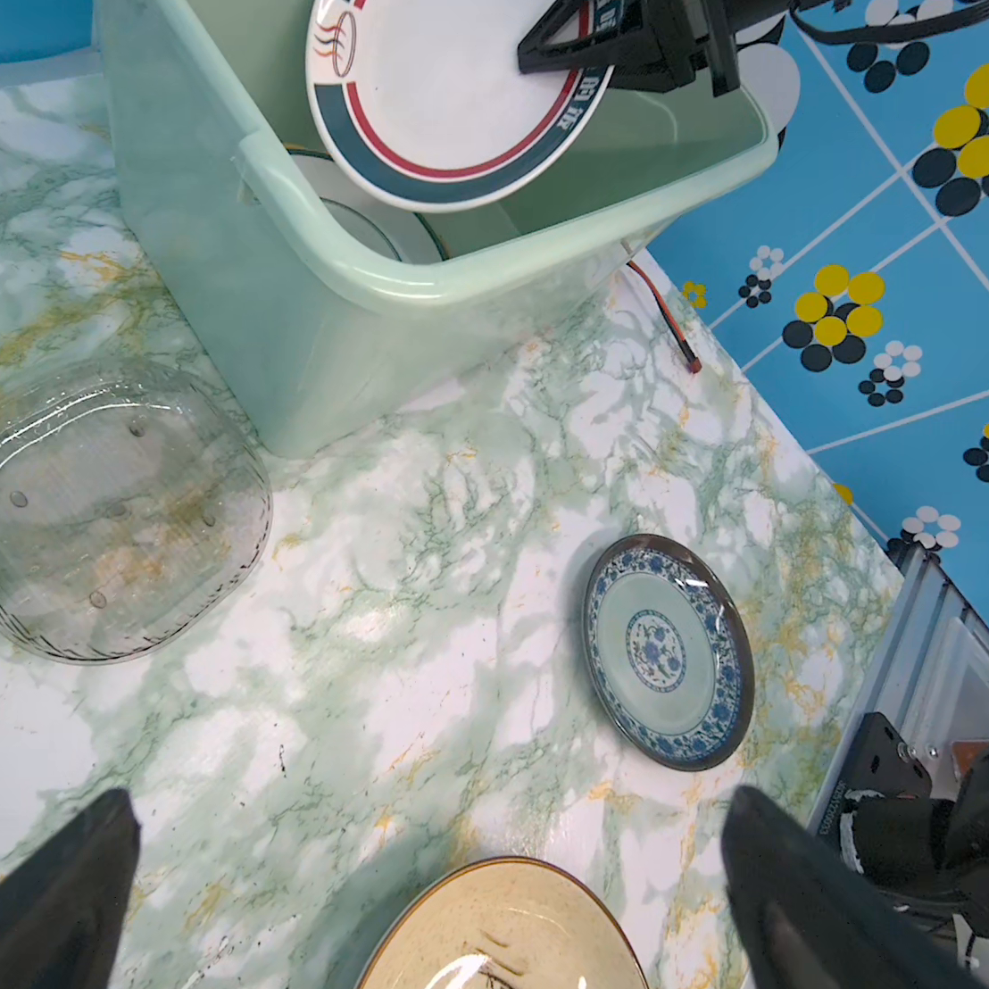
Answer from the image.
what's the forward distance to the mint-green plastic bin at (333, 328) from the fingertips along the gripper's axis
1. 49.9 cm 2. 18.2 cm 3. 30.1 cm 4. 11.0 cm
2.
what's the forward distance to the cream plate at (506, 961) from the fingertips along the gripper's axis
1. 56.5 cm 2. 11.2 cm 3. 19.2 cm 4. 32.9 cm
2.
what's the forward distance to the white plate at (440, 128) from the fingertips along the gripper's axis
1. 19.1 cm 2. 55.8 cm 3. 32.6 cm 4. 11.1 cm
3.
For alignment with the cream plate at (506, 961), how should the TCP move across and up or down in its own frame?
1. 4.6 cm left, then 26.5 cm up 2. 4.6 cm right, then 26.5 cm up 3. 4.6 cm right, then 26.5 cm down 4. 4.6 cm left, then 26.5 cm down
3.
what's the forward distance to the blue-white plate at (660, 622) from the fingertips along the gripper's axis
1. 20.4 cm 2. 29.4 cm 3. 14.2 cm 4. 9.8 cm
2.
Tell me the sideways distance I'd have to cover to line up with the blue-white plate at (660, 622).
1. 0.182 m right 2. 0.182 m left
1.
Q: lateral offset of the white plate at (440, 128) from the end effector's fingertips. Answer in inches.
0.5 in right
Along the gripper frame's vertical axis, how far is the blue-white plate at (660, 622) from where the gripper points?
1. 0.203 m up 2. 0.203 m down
2.
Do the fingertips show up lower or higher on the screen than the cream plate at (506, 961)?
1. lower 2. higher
2.
